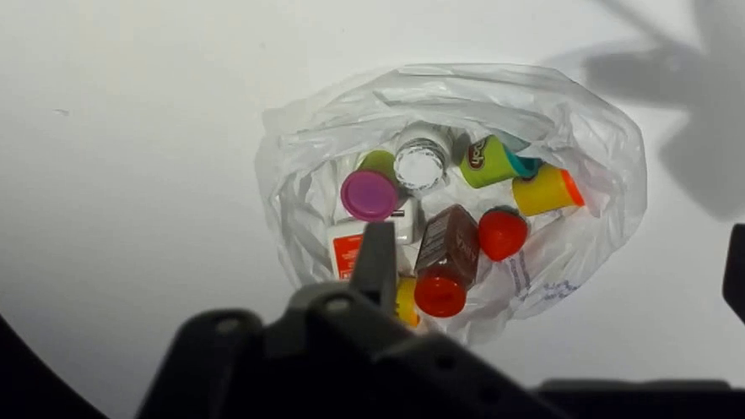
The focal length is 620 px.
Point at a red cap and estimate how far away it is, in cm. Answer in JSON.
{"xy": [438, 289], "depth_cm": 50.3}
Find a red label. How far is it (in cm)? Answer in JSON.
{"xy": [475, 154], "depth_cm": 55.6}
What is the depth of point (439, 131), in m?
0.493
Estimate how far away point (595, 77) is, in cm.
51.9
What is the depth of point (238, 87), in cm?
57.5
